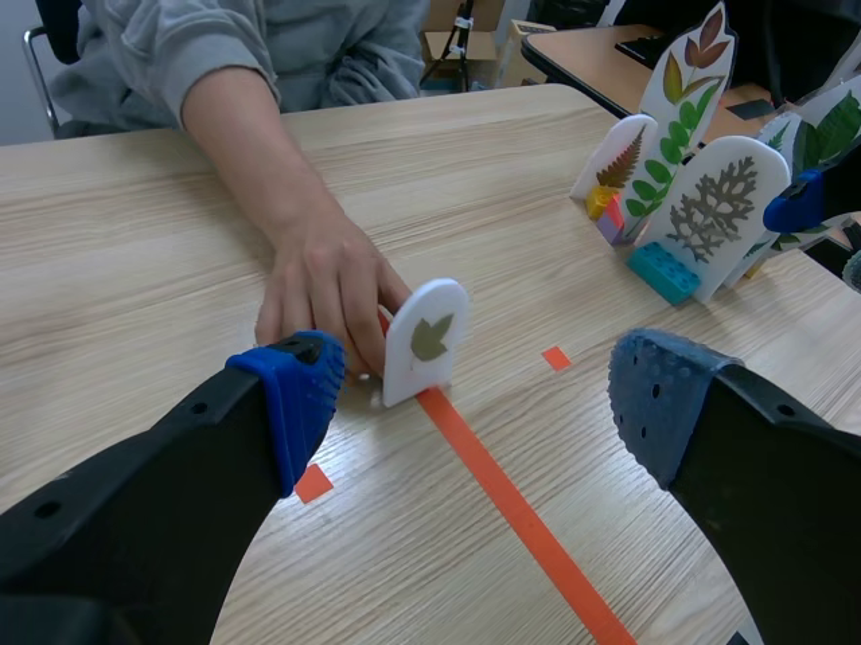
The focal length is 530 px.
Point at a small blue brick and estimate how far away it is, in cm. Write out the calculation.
Pixel: (665, 274)
Opposite edges: (636, 249), (690, 295)
Size in the image = √((690 - 636)² + (295 - 249)²) = 71 px
Real size ≈ 6.9 cm
Distance from the camera = focal length × real size / size in the image = 530 × 6.9 / 71 = 51.5 cm
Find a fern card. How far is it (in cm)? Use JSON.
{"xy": [686, 86], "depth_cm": 47.6}
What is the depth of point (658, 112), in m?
0.497
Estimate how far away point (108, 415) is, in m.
0.315
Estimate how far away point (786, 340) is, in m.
0.519
